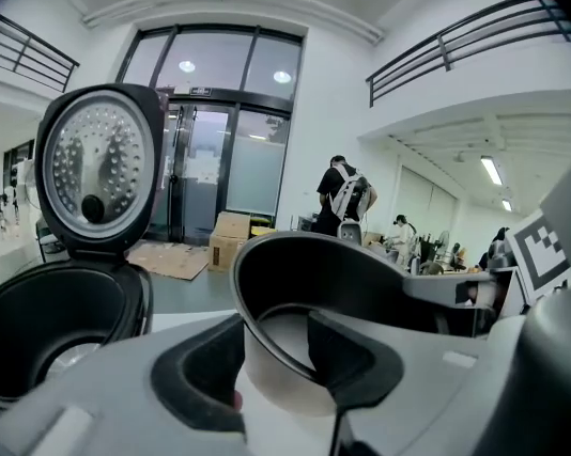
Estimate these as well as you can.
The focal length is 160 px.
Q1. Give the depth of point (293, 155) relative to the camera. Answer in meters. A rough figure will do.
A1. Approximately 2.40 m.

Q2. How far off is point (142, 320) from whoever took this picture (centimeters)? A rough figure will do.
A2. The camera is 13 cm from point (142, 320).

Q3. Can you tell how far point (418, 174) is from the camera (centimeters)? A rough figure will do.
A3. It's about 311 cm away.

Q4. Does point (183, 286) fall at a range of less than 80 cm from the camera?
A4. No.

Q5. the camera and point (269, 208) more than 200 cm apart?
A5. Yes.

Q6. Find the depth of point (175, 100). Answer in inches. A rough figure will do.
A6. Somewhere near 76 in.

